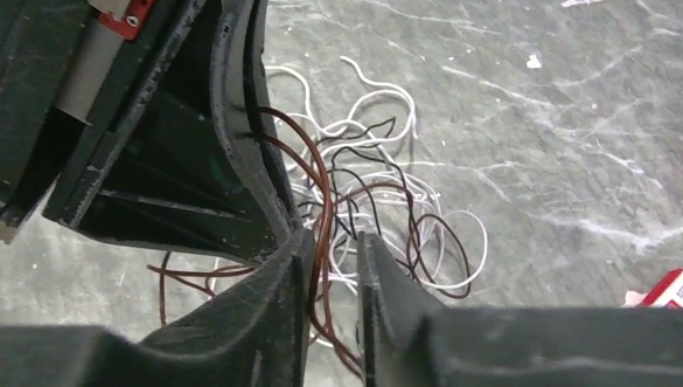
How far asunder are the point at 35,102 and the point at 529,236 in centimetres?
27.8

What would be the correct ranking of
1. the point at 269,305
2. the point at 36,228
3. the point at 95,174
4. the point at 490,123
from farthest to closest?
the point at 490,123
the point at 36,228
the point at 95,174
the point at 269,305

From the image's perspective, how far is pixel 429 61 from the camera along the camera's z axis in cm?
36.4

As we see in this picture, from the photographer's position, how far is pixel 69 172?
0.463 feet

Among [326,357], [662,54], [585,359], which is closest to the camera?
[585,359]

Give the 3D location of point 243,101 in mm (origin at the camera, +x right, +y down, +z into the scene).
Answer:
(-28, -27, 147)

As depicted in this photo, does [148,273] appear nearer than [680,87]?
Yes

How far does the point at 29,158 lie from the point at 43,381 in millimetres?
114

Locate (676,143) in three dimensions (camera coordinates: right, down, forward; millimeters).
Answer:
(235, -35, 345)

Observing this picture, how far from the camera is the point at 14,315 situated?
0.939 feet

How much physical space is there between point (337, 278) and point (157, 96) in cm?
18.9

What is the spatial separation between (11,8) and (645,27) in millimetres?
424

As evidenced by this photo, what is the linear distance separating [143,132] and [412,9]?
11.46 inches

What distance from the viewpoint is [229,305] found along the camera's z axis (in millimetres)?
90

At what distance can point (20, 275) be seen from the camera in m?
0.295

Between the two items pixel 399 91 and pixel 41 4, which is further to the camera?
pixel 399 91

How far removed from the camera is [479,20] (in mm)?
381

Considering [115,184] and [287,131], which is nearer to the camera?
[115,184]

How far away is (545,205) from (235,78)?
0.824 ft

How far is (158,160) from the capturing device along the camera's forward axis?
15.2cm

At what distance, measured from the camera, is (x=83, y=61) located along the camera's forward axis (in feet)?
0.357

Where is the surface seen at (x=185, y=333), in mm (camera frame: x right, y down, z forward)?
(-23, 20, 75)

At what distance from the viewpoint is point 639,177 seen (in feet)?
1.095
